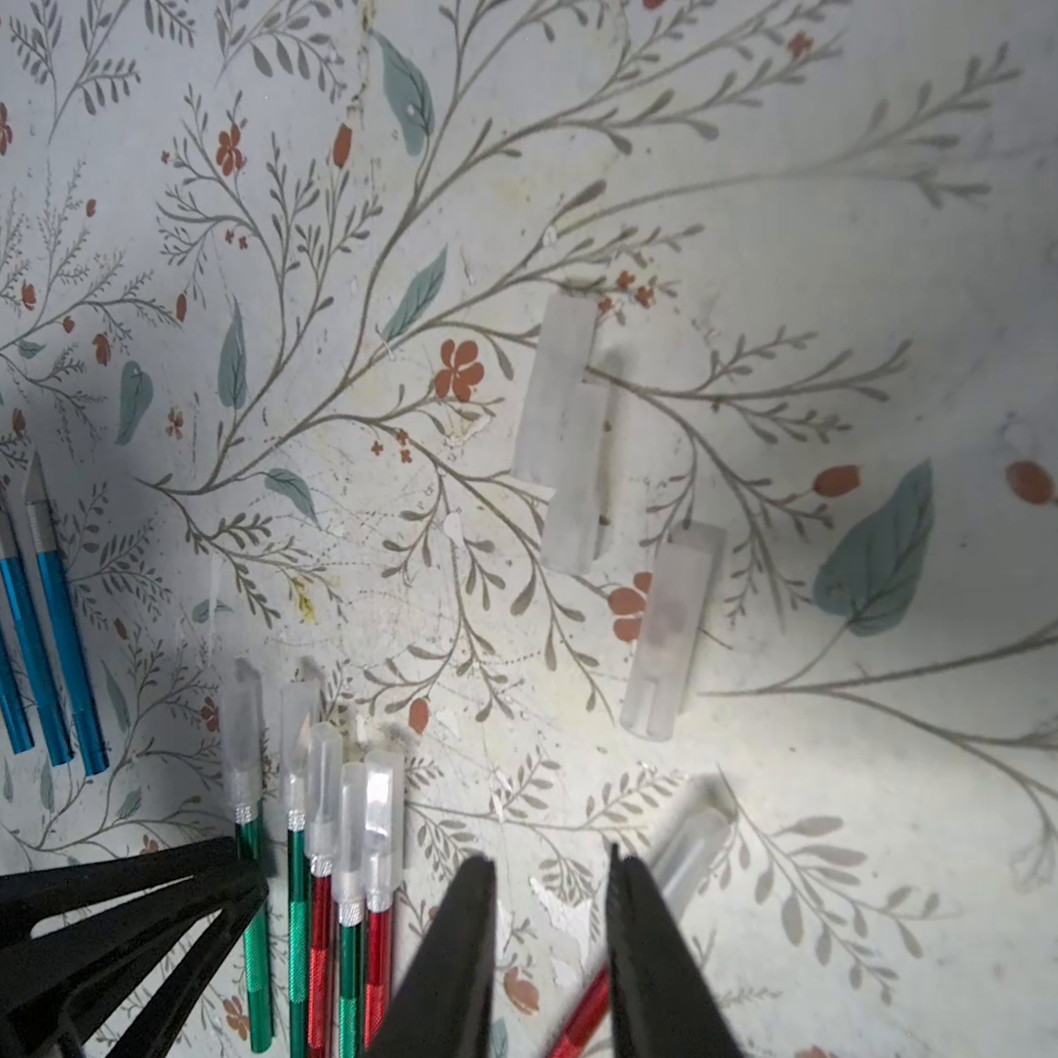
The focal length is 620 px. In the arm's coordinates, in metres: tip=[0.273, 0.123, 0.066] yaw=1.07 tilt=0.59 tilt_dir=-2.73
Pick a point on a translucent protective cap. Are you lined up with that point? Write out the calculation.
Translucent protective cap: at (239, 697)
Going straight down, the gripper lands at: (675, 743)
Gap right in the image ~ -0.160 m
Gap up in the image ~ -0.017 m, ignoring height (the point only appears above the landing spot because of the viewpoint)
Image right, in the arm's axes = (cos(yaw), sin(yaw)) = (cos(1.07), sin(1.07)) = (0.480, 0.877)
Image up, in the arm's axes = (-sin(yaw), cos(yaw)) = (-0.877, 0.480)
Move = gap right * image right + gap up * image up = -0.160 * (0.480, 0.877) + (-0.017) * (-0.877, 0.480) = (-0.062, -0.148) m
Goal = tip + move = (0.273, 0.123) + (-0.062, -0.148) = (0.211, -0.025) m
Distance to move = sqrt((-0.062)**2 + (-0.148)**2) = 0.160 m
Lined up (within 0.02 m)? 0.160 >= 0.02, so no
